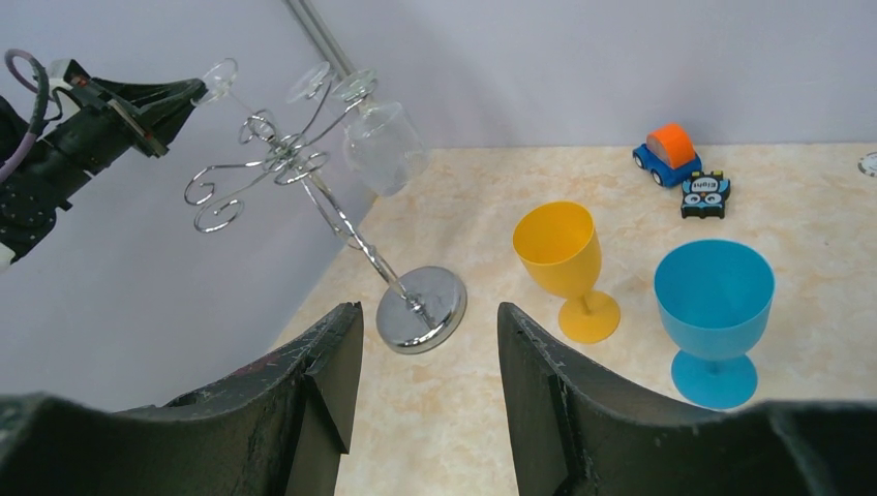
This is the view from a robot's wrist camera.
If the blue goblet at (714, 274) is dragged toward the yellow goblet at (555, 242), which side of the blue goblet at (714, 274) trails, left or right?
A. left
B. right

B

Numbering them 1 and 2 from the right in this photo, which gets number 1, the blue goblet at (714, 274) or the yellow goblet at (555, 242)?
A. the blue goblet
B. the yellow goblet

A

